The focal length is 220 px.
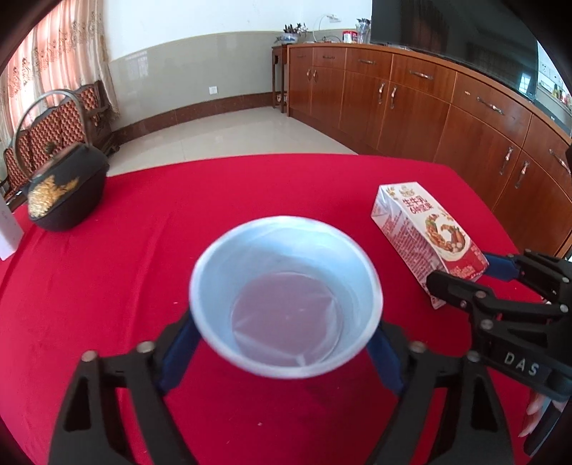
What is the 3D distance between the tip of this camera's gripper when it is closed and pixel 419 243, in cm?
10.7

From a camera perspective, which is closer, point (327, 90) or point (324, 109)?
point (327, 90)

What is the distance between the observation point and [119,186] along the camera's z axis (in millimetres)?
256

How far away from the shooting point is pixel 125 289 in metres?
0.145

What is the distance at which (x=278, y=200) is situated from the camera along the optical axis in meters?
0.213

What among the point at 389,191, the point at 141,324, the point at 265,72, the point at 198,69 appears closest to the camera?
the point at 141,324

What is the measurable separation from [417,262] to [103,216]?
33.9 cm

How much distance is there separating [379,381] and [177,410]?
0.393ft

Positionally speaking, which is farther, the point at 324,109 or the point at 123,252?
the point at 324,109

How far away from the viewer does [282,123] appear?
5.753ft

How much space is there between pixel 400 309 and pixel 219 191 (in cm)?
20.7

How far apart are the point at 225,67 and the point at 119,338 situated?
99.21 inches

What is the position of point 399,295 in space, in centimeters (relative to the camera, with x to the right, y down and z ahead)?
(8.7, 3.7, 13.9)

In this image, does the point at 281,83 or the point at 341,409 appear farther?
the point at 281,83

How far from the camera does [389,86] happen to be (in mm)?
834

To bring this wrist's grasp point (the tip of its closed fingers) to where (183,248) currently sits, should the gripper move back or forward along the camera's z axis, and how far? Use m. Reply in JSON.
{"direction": "forward", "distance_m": 0.043}

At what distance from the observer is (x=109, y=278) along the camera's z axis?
15.1 centimetres

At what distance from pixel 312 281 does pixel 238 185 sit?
15.4 centimetres

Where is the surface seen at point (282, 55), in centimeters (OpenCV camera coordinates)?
(3.0, -181.5, 153.2)

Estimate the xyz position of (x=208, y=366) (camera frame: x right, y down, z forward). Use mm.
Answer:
(-42, 72, 111)

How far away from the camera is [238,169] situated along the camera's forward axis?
260 mm

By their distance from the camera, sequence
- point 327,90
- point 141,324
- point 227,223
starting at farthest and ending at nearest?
point 327,90 → point 227,223 → point 141,324

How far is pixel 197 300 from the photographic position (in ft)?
0.282

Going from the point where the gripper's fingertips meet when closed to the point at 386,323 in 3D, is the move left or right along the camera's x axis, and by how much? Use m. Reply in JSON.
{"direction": "right", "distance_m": 0.049}

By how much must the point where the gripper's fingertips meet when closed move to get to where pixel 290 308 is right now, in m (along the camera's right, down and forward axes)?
(0.006, 0.002, -0.011)

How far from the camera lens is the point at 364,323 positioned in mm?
83

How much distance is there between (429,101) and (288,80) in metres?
1.414
